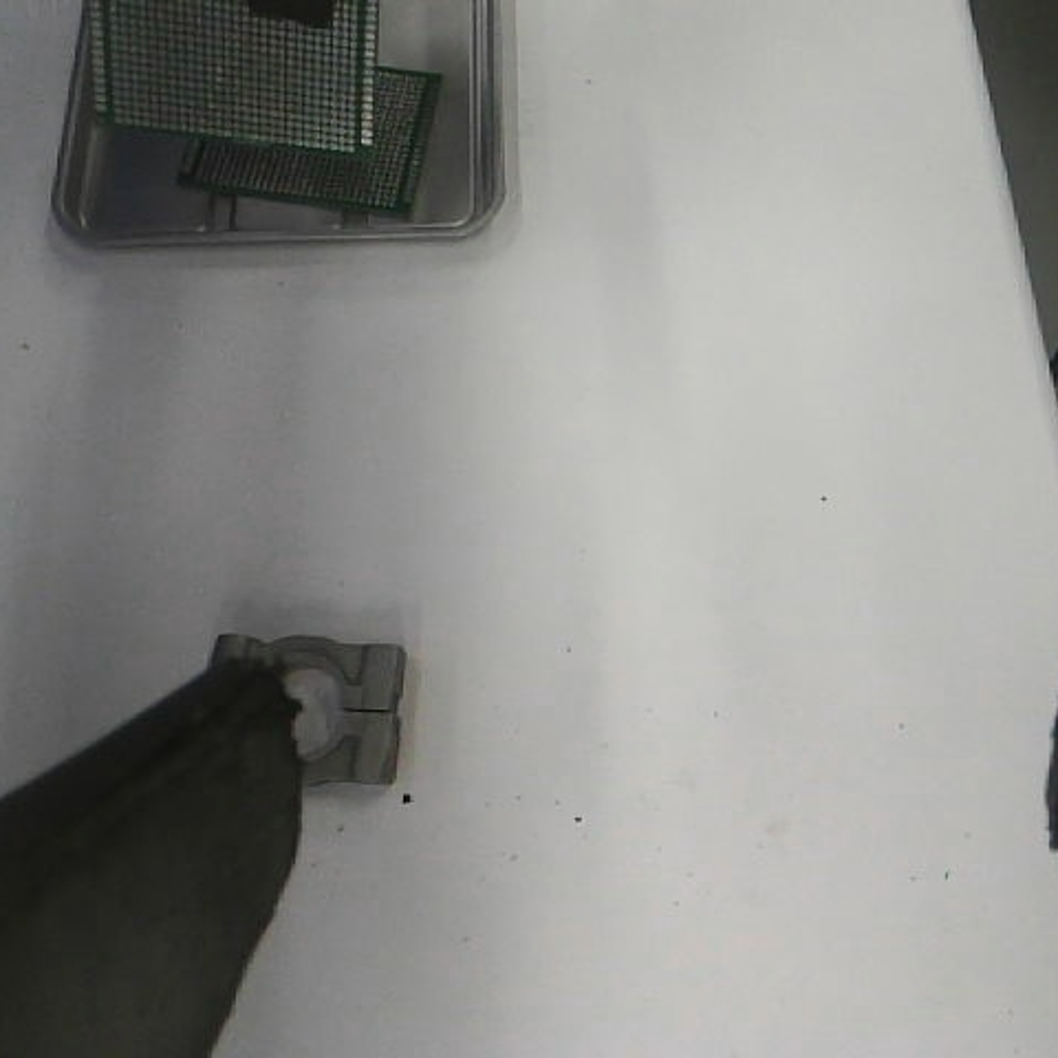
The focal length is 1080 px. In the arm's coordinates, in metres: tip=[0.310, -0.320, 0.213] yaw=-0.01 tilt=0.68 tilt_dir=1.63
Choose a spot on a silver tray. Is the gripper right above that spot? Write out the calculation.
Silver tray: pixel (120, 197)
Spot straight below the gripper: (671, 826)
Offset right in the picture: about -0.196 m
Offset up in the picture: about 0.203 m
Picture right, in the arm's axes = (cos(yaw), sin(yaw)) = (cos(-0.01), sin(-0.01)) = (1.000, -0.010)
Picture up, in the arm's axes = (-sin(yaw), cos(yaw)) = (0.010, 1.000)
Move = offset right * picture right + offset up * picture up = -0.196 * (1.000, -0.010) + 0.203 * (0.010, 1.000) = (-0.194, 0.205) m
Target = tip + move = (0.310, -0.320) + (-0.194, 0.205) = (0.116, -0.115) m
Length of the move = sqrt((-0.194)^2 + 0.205^2) = 0.282 m
Lined up (within 0.02 m)? 0.282 >= 0.02, so no
